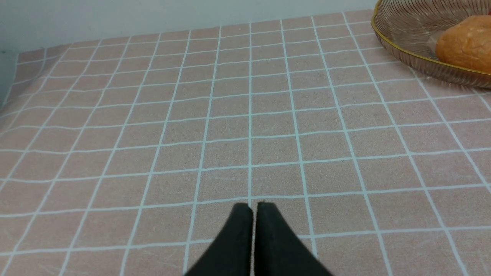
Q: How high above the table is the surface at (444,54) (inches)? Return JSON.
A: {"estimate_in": 1.0}
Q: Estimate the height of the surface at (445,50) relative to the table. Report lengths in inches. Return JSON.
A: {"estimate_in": 1.2}
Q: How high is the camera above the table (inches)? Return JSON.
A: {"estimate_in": 9.0}
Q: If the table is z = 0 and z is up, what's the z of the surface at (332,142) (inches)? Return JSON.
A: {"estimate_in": 0.0}
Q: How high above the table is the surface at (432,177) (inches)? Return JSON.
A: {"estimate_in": 0.0}
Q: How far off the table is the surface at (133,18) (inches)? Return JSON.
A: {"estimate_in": 1.0}
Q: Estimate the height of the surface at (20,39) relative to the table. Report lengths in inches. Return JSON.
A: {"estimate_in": 0.7}
